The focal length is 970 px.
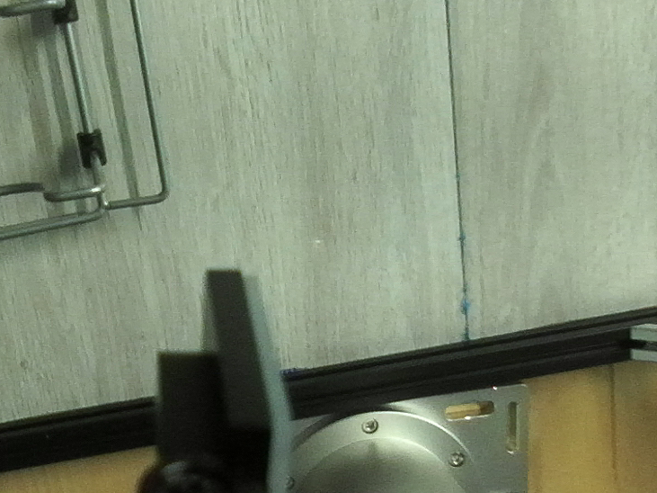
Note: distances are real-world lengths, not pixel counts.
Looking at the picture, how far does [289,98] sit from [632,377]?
254mm

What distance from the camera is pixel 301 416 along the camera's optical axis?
0.549 meters

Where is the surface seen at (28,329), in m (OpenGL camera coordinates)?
(-0.158, -0.043, -0.494)

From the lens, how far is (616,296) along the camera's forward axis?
0.572 metres

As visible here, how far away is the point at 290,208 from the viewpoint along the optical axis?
20.25 inches

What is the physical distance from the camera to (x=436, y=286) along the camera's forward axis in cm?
54.5

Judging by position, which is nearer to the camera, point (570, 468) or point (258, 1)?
point (258, 1)

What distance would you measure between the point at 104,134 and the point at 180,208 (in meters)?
0.054

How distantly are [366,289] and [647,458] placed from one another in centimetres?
20.3

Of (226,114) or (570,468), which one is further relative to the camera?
(570,468)

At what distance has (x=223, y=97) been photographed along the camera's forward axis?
49.2 cm

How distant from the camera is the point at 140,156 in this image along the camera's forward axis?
1.602 ft

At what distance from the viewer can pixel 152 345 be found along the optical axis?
513mm

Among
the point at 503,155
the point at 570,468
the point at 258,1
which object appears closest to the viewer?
the point at 258,1

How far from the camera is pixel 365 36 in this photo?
0.503m

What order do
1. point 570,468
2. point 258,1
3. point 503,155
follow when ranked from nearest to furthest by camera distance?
point 258,1
point 503,155
point 570,468

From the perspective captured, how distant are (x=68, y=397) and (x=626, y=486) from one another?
13.05 inches

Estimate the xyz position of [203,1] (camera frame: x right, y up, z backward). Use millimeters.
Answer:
(-62, 119, -478)

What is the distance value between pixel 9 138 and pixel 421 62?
210 millimetres

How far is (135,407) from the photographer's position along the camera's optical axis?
0.516 m

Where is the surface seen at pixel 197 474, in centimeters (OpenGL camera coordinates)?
(-1.4, -2.5, -10.5)

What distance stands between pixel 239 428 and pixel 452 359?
45.1 centimetres

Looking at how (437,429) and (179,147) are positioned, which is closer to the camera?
(179,147)
